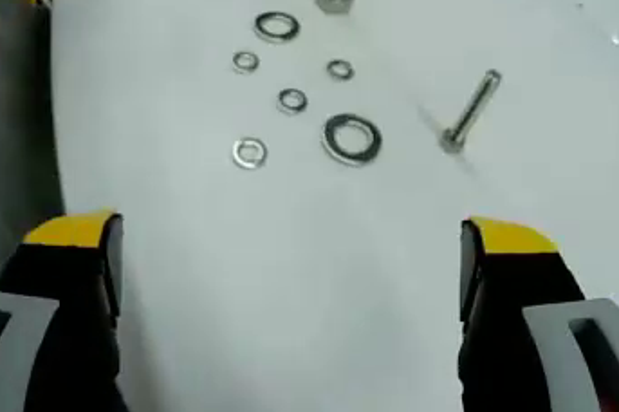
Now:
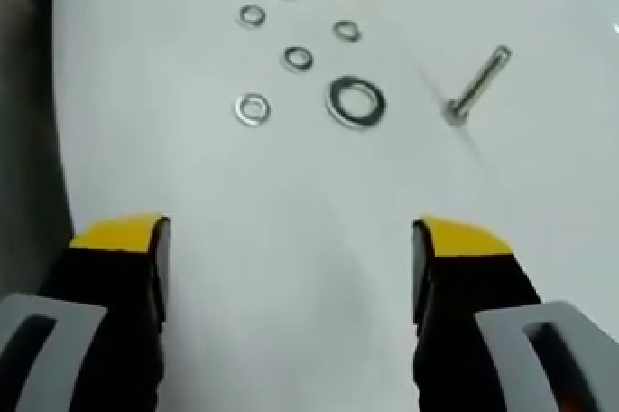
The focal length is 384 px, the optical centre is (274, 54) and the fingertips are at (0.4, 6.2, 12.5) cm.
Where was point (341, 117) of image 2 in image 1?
[337, 155]
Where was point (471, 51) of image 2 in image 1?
[464, 78]
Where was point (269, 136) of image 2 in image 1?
[267, 178]
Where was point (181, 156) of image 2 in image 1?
[181, 200]
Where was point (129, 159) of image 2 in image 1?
[130, 205]
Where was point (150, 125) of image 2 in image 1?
[150, 171]
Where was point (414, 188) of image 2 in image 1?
[414, 218]
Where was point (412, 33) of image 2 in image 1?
[404, 66]
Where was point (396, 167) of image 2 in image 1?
[396, 199]
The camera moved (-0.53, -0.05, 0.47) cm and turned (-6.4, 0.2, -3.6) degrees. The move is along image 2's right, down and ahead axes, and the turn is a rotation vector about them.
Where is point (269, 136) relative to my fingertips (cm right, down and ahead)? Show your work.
Same point in image 1: (267, 178)
Lens distortion: small
Corrected for the turn = (267, 178) rotated by (6.4, -0.2, 3.6) degrees = (260, 131)
Shift in x = 260 - 269 = -9 px, too small to triangulate
Depth by eye ≈ 19.4 cm
Right of the camera = (x - centre x) · depth / focal length = (269 - 274) · 19.4 / 384 = -0.3 cm
Down from the camera = (y - centre y) · depth / focal length = (136 - 54) · 19.4 / 384 = 4.1 cm
From the fingertips = (right, down, depth) - fingertips = (-0.3, 4.1, 19.4) - (0.4, 6.2, 12.5) = (-0.7, -2.1, 6.9) cm
Would the fingertips close on that exact spot? no
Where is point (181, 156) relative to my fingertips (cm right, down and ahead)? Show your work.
Same point in image 1: (181, 200)
Lens distortion: too large to triangulate
Depth by eye ≈ 17.9 cm
Right of the camera ≈ -4.6 cm
Down from the camera ≈ 5.0 cm
From the fingertips = (right, down, depth) - fingertips = (-4.6, 5.0, 17.9) - (0.4, 6.2, 12.5) = (-5.0, -1.2, 5.4) cm
Would the fingertips close on that exact spot? no
